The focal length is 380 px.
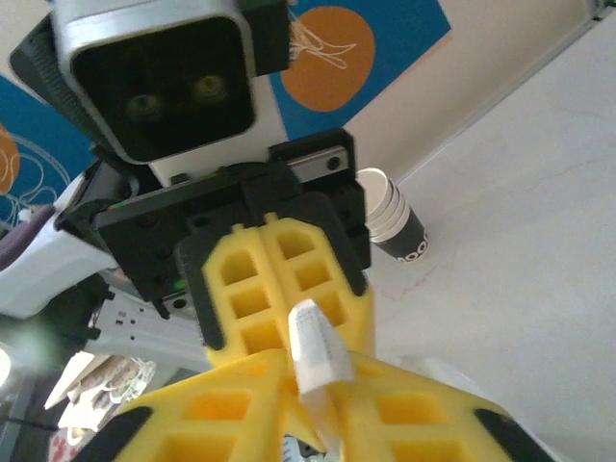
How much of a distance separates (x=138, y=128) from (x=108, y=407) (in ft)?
2.770

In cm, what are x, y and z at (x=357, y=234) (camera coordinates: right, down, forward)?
(2.3, 0.1, 17.1)

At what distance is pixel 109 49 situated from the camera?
0.081 meters

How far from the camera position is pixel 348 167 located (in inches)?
6.31

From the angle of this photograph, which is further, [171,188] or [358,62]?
[358,62]

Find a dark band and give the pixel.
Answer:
(408, 239)

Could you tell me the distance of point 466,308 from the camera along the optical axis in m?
0.504

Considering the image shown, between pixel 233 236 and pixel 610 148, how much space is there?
0.570 meters

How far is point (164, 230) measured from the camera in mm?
133

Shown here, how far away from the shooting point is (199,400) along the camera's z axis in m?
0.070

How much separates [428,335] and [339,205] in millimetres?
418

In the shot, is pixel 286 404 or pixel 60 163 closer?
pixel 286 404

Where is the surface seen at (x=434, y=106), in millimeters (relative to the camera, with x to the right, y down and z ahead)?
(241, -234, 707)

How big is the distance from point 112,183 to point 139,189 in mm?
29

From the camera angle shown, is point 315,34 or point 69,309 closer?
point 69,309

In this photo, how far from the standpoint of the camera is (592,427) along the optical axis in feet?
1.198

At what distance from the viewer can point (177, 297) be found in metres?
0.164

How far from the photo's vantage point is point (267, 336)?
0.352ft
